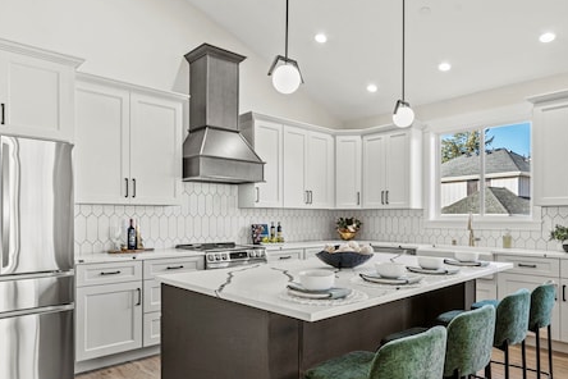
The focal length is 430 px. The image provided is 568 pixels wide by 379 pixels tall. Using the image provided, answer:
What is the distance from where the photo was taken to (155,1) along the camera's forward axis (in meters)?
4.79

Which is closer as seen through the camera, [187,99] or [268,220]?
[187,99]

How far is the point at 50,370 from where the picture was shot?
10.4 feet

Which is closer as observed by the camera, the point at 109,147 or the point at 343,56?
the point at 109,147

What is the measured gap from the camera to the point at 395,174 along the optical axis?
569cm

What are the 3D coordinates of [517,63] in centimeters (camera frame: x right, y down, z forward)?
(246, -132, 460)

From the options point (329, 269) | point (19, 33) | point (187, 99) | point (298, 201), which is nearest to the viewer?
point (329, 269)

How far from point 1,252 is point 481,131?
16.9 ft

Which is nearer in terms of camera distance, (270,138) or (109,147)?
(109,147)

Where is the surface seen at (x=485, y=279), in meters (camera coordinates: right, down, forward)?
(2.12, 0.95, 4.46)

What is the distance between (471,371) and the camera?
1.98 m

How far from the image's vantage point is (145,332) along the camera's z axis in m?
3.87

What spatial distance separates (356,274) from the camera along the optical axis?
2501 millimetres

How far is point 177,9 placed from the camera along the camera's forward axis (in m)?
4.96

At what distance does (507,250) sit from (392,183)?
1749 mm

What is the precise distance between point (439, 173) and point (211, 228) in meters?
3.10

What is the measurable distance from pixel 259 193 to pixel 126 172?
5.33 feet

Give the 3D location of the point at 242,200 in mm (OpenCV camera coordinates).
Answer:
(-513, 140, 5314)

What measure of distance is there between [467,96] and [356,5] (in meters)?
1.93

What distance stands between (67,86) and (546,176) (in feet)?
14.6

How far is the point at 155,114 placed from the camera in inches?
173

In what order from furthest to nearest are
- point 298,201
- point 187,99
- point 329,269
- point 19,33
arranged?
point 298,201 > point 187,99 > point 19,33 > point 329,269

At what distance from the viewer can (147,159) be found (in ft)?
14.1
